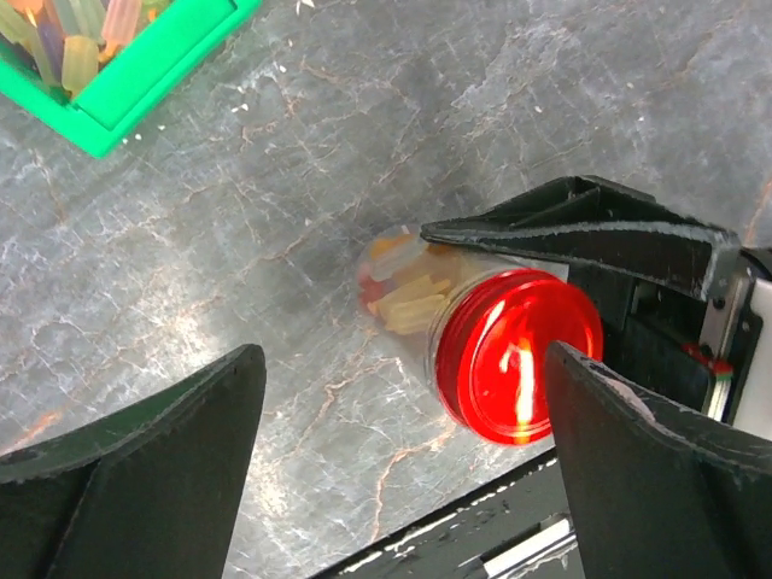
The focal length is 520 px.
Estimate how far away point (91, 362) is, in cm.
29.4
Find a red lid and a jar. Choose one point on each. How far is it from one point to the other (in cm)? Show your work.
Red lid: at (522, 313), depth ≈ 17.6 cm
Jar: at (473, 313), depth ≈ 17.3 cm
Gap in the image plane ≈ 1.7 cm
Depth gap = 17.6 - 17.3 = 0.3 cm
Straight-line distance = √(gap in the image plane² + depth gap²) = √(1.7² + 0.3²) = 1.7 cm
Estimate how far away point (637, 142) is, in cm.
36.5
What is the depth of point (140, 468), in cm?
8.0
